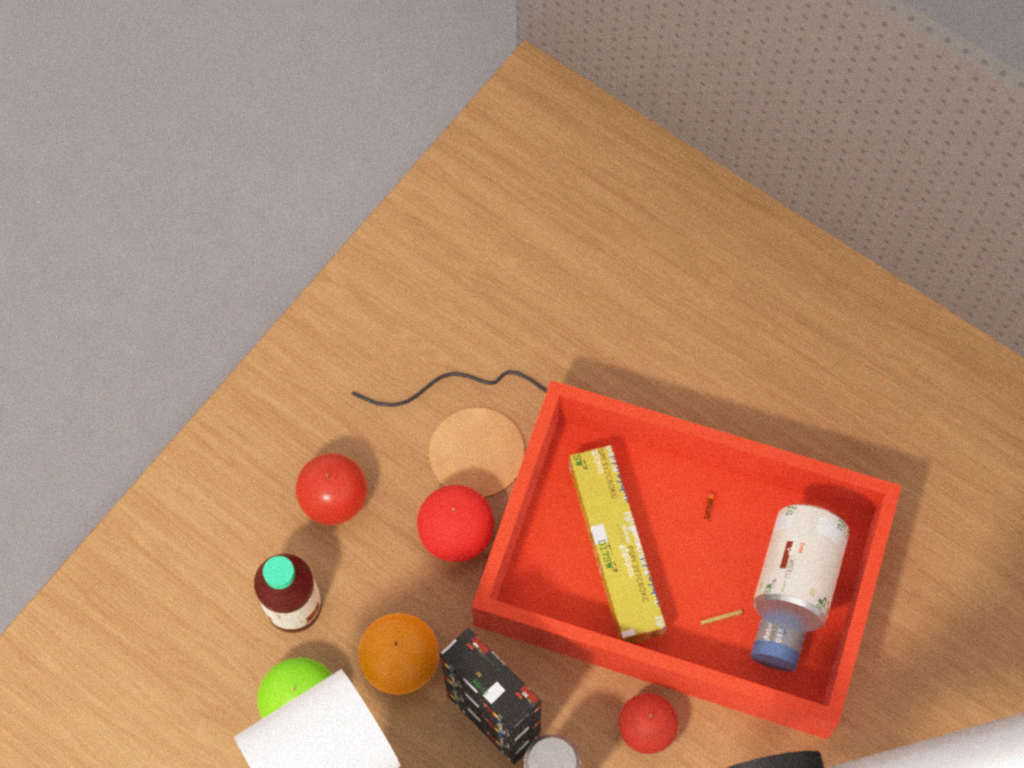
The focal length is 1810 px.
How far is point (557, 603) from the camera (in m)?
1.894
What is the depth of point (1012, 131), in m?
1.686
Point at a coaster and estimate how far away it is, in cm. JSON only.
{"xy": [477, 451], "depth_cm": 195.8}
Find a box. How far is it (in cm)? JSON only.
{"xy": [491, 695], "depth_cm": 167.7}
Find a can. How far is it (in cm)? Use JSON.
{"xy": [801, 567], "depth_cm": 177.6}
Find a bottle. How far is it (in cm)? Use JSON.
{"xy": [288, 593], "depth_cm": 179.5}
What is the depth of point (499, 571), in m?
1.844
